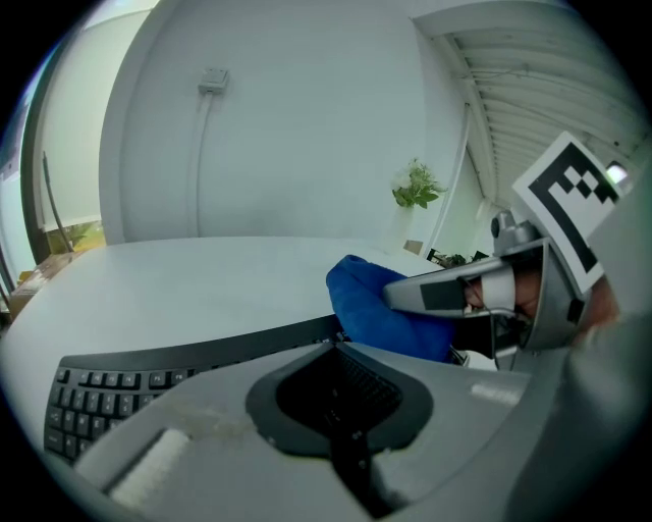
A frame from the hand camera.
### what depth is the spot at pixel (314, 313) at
8.1 inches

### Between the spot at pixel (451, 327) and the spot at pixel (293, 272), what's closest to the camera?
the spot at pixel (451, 327)

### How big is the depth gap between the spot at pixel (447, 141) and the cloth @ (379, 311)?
31.7 inches

